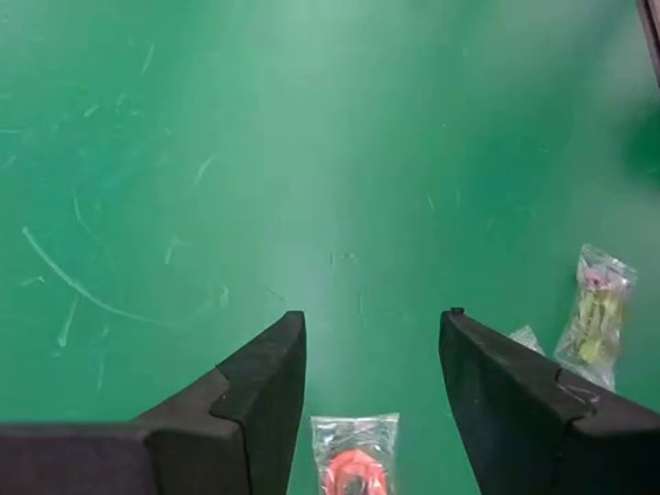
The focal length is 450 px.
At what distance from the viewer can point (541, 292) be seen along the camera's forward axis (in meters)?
0.238

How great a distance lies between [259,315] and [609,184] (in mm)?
232

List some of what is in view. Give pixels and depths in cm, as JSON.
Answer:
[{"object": "red sweet", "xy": [352, 461], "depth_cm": 18.6}]

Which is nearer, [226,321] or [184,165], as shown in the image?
[226,321]

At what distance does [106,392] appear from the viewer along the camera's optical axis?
0.583ft

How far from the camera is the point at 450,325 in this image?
9.9 centimetres

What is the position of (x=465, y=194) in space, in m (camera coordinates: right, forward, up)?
(0.076, 0.250, 0.030)

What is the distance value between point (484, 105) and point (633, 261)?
12.9 centimetres

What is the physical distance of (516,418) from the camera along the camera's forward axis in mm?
70

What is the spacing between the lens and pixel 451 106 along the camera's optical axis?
271mm

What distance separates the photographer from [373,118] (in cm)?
25.5

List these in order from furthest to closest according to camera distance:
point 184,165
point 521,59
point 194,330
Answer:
1. point 521,59
2. point 184,165
3. point 194,330

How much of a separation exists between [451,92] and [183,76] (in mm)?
158

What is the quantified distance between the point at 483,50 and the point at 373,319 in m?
0.203

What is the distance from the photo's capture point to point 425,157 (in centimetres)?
25.4

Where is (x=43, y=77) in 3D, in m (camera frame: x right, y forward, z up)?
(-0.142, 0.221, 0.084)

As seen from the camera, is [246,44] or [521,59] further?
[521,59]

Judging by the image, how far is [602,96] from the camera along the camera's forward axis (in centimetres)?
30.5
